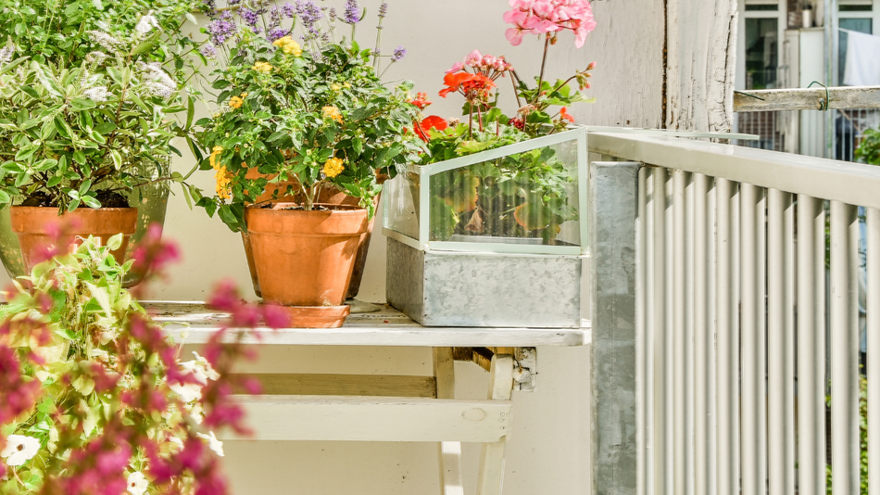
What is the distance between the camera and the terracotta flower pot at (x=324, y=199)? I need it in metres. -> 2.22 m
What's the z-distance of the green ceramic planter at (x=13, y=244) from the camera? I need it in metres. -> 2.29 m
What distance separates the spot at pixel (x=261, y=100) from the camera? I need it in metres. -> 2.12 m
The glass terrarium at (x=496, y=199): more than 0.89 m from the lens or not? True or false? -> true
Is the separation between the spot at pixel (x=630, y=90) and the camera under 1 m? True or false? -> false
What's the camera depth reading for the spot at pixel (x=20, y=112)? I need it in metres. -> 2.14 m
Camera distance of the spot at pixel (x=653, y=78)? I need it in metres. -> 2.57 m
